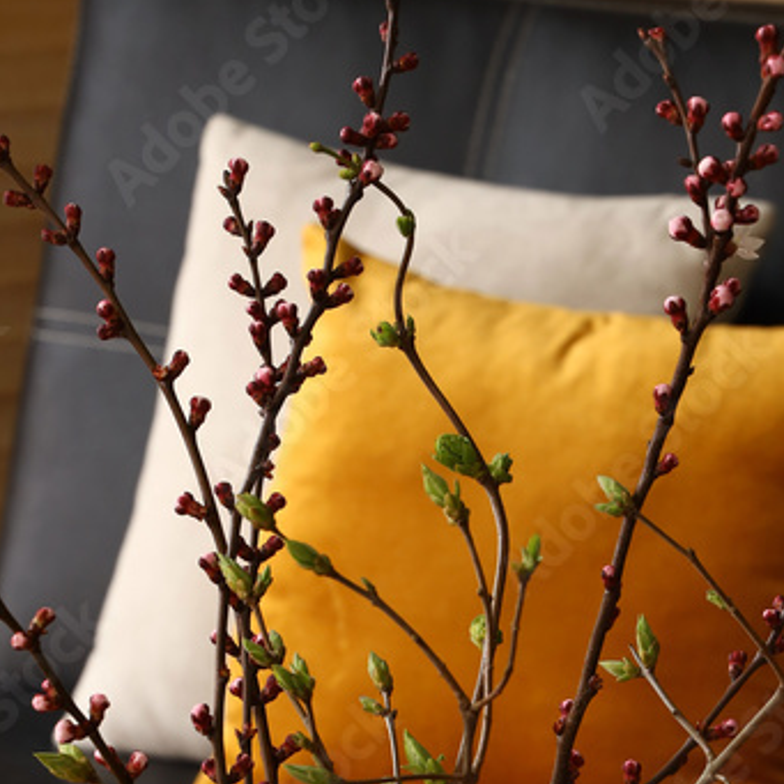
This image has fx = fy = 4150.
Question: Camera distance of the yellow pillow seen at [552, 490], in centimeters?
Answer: 243.7

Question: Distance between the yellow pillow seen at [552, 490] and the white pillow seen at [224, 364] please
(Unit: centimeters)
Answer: 32.5

